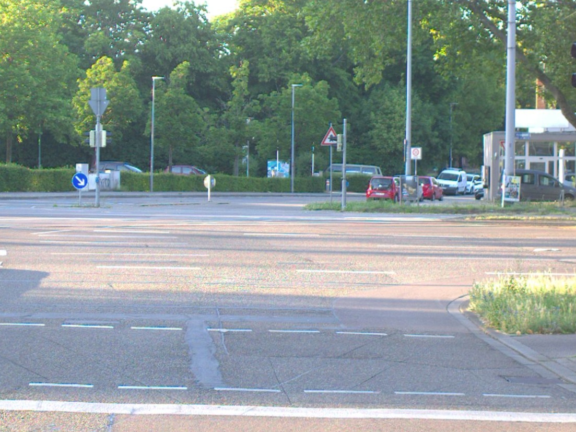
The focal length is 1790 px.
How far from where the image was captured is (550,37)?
223 ft

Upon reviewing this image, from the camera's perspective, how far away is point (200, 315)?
1879 centimetres

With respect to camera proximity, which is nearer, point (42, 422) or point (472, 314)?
point (42, 422)

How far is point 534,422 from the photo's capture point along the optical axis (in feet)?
38.3

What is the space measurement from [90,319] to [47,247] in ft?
39.3

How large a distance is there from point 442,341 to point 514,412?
16.7 feet

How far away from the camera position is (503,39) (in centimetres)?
7661

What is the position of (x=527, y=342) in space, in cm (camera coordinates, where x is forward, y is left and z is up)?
(1731, -231, -121)

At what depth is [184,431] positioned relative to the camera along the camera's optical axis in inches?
424

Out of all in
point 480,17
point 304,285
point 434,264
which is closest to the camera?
point 304,285

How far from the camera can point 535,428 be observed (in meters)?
11.4

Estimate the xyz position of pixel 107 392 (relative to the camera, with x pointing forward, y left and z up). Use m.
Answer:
(12.63, 1.28, -1.24)

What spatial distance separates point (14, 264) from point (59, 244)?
4954 millimetres

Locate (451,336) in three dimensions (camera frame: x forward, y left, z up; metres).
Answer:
(17.93, -1.63, -1.19)

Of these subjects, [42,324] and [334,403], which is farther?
[42,324]

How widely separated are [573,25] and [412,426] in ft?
182

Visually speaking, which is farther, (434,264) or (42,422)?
(434,264)

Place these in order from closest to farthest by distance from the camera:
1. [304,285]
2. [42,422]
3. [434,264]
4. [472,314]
[42,422]
[472,314]
[304,285]
[434,264]

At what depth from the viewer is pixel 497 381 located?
14.3 metres

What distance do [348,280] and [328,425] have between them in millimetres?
13993

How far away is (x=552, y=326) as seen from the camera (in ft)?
60.6

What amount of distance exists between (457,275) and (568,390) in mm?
12769

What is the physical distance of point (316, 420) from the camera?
1147 centimetres
